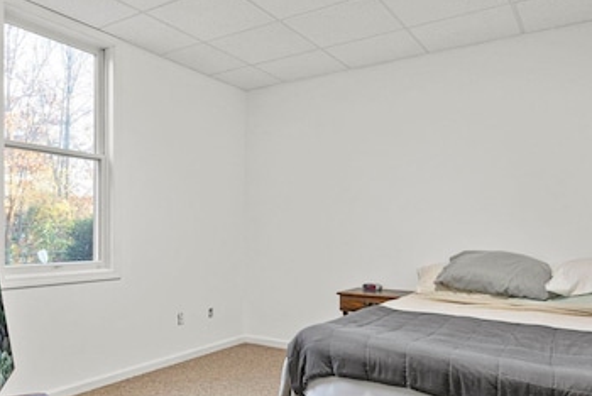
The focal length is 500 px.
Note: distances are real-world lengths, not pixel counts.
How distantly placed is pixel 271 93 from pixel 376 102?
106 centimetres

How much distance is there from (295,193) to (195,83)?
1.37 meters

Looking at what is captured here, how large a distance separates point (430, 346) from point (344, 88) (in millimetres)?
3035

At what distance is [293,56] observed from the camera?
13.8 feet

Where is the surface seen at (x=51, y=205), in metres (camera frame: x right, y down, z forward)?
(-1.67, 0.05, 3.19)

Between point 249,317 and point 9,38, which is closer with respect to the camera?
point 9,38

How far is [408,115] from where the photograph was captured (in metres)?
4.39

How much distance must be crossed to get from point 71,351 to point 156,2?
2.35 metres

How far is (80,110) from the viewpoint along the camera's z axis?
137 inches

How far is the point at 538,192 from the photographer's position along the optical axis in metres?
3.91

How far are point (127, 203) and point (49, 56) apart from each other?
1166 mm

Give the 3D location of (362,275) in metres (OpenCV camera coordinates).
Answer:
(0.55, 0.68, 4.47)

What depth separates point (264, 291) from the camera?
4.86m

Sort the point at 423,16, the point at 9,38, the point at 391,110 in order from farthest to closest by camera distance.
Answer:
the point at 391,110, the point at 423,16, the point at 9,38

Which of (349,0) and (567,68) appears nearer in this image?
(349,0)

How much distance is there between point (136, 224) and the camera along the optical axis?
3.76m

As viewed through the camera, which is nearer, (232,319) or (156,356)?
(156,356)

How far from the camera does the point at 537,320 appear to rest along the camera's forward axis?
2.79m

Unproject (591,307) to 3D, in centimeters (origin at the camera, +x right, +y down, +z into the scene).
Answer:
(156, 60, 299)

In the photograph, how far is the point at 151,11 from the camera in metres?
3.22

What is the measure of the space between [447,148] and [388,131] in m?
0.50

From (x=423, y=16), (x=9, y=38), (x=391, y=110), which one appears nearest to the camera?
(x=9, y=38)

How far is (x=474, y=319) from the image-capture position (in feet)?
9.07
